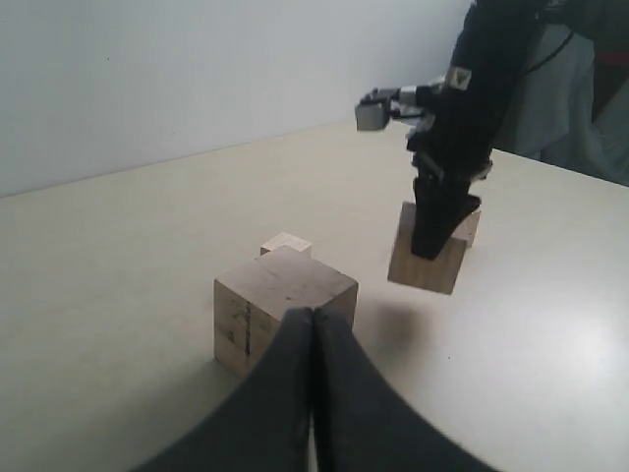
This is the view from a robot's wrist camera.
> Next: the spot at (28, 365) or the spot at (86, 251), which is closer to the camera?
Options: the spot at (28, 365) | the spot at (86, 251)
the spot at (28, 365)
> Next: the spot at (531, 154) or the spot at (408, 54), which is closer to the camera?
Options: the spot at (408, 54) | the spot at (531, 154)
the spot at (408, 54)
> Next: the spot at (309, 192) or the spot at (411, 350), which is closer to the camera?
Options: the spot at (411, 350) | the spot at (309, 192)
the spot at (411, 350)
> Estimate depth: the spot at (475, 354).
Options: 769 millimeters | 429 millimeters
429 millimeters
